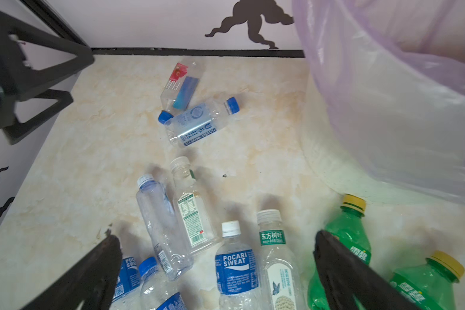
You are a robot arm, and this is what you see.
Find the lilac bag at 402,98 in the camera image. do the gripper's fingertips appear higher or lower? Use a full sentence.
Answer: In the camera image, the gripper's fingertips appear lower than the lilac bag at 402,98.
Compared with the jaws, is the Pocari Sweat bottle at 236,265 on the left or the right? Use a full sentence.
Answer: Aligning the TCP with the Pocari Sweat bottle at 236,265 requires a shift to the right.
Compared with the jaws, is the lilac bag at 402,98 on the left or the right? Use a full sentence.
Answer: Aligning the TCP with the lilac bag at 402,98 requires a shift to the right.
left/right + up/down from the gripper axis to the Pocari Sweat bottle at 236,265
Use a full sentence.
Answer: Aligning the claw with the Pocari Sweat bottle at 236,265 in gripper coordinates takes 3.1 cm to the right and 21.0 cm down.
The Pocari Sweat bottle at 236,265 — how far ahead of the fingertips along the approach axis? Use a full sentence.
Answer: Along where the gripper points, the separation between its tips and the Pocari Sweat bottle at 236,265 is 11.4 cm.
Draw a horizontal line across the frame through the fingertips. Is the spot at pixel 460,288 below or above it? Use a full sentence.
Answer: The spot at pixel 460,288 appears below the fingertips in the frame.
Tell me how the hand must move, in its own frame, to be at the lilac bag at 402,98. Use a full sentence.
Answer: The fingertips will meet the lilac bag at 402,98 after a gripper-frame move of 10.5 cm to the right, 5.2 cm up and 4.4 cm forward.
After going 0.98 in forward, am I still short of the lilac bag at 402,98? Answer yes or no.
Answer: yes
